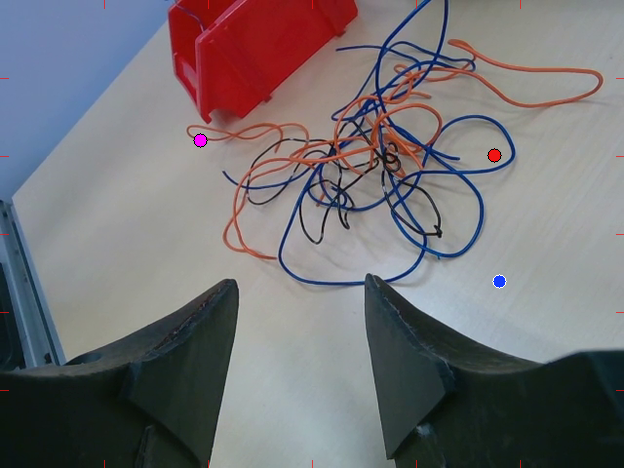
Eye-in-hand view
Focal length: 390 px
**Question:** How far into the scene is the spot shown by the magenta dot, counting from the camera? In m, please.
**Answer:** Somewhere near 0.382 m.

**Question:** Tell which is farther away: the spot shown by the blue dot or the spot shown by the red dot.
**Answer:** That's the spot shown by the red dot.

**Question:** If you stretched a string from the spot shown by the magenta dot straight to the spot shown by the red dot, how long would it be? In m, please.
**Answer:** Best guess: 0.275 m.

